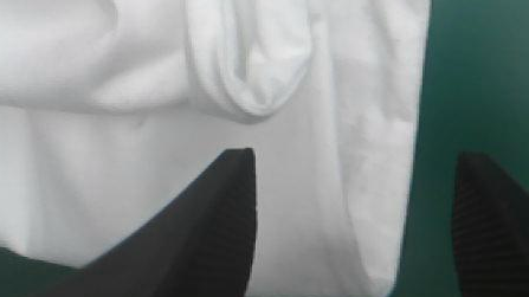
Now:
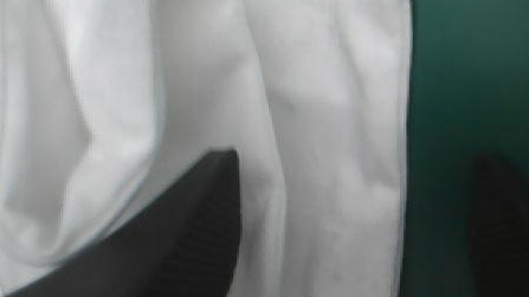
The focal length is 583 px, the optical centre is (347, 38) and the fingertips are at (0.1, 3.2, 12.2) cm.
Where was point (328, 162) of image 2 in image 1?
[356, 106]
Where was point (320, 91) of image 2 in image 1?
[353, 53]
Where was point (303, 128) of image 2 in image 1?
[340, 77]
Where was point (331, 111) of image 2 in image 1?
[362, 68]
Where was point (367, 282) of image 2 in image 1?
[387, 191]
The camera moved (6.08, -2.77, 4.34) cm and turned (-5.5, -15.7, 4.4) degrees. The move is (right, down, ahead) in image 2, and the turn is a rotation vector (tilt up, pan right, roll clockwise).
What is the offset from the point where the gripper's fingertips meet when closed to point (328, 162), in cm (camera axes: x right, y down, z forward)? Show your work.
Same point in image 1: (356, 106)
Lens distortion: small
With the camera's turn undone = (356, 106) rotated by (5.5, 15.7, -4.4) degrees = (523, 44)
Disparity in x = 523 - 328 = 195 px
Pixels from centre = 523 - 347 = 176 px
Depth = (focal length * move right - pixels from centre * move ahead) / disparity = (583 * 6.08 - 176 * 4.34) / 195 = (3544.64 - 763.84) / 195 = 2780.8 / 195 = 14.3 cm
Right of the camera = (x - centre x) * depth / focal length = (328 - 347) * 14.3 / 583 = -0.5 cm
Down from the camera = (y - centre y) * depth / focal length = (162 - 38) * 14.3 / 583 = 3.0 cm
Offset = (right, down, depth) - fingertips = (-0.5, 3.0, 14.3) - (0.1, 3.2, 12.2) = (-0.6, -0.2, 2.1) cm
Would closing now pinch that exact spot? no
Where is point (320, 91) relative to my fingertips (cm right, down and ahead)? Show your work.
Same point in image 1: (353, 53)
Lens distortion: small
With the camera's turn undone = (353, 53) rotated by (5.5, 15.7, -4.4) degrees = (517, -11)
Disparity in x = 517 - 320 = 197 px
Pixels from centre = 517 - 347 = 170 px
Depth = (focal length * move right - pixels from centre * move ahead) / disparity = (583 * 6.08 - 170 * 4.34) / 197 = (3544.64 - 737.8) / 197 = 2806.84 / 197 = 14.2 cm
Right of the camera = (x - centre x) * depth / focal length = (320 - 347) * 14.2 / 583 = -0.7 cm
Down from the camera = (y - centre y) * depth / focal length = (91 - 38) * 14.2 / 583 = 1.3 cm
Offset = (right, down, depth) - fingertips = (-0.7, 1.3, 14.2) - (0.1, 3.2, 12.2) = (-0.8, -1.9, 2.0) cm
Would closing now pinch that exact spot? no
